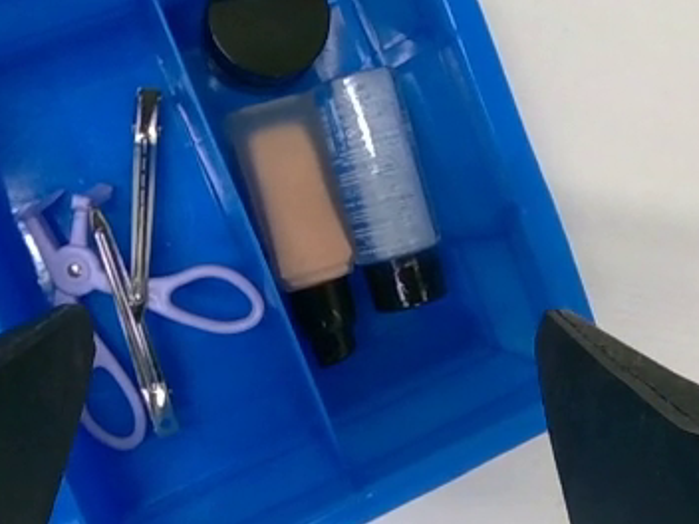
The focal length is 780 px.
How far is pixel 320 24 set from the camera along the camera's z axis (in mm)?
280

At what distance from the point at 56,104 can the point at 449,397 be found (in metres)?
0.18

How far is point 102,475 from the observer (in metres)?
0.29

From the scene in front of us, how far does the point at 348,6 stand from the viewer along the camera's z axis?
0.31m

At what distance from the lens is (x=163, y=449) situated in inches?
11.92

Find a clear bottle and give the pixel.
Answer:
(378, 175)

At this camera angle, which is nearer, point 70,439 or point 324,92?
point 70,439

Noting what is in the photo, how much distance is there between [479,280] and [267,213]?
0.291ft

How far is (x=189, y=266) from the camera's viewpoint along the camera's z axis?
0.30 metres

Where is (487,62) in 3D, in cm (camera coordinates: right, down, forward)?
(4.4, -6.4, 24.6)

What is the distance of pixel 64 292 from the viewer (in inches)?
10.98

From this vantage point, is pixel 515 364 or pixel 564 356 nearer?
pixel 564 356

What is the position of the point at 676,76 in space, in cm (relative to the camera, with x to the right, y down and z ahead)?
(15.0, -8.6, 35.5)

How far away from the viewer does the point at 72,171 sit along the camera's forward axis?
0.29m

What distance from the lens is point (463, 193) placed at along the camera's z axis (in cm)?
28.9

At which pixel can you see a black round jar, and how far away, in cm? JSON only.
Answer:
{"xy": [269, 16], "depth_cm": 27.6}

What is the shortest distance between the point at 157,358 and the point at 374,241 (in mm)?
94

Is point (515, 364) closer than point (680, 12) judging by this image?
Yes

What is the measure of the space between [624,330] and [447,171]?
0.406 ft

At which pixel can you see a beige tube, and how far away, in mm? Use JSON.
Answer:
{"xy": [290, 215], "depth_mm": 282}
